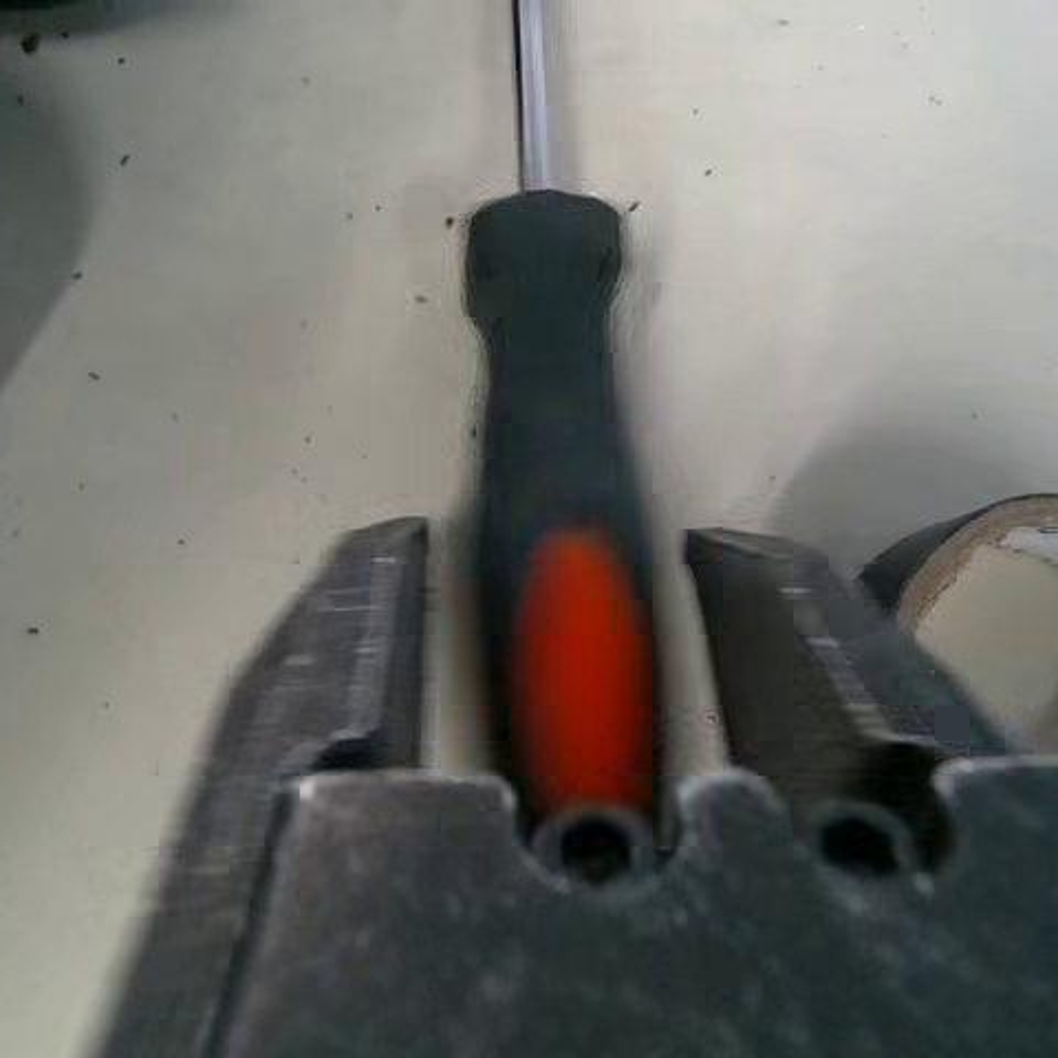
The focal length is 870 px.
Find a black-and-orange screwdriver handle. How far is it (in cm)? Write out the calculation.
Position in the image: (563, 567)
Endpoints: (476, 506), (639, 499)
Size in pixels = √((639 - 476)² + (506 - 499)²) = 163 px
Real size ≈ 1.9 cm
Depth = focal length × real size / size in pixels = 870 × 1.9 / 163 = 10.1 cm
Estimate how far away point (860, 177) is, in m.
0.129
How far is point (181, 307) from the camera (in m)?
0.121
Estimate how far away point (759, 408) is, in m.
0.121
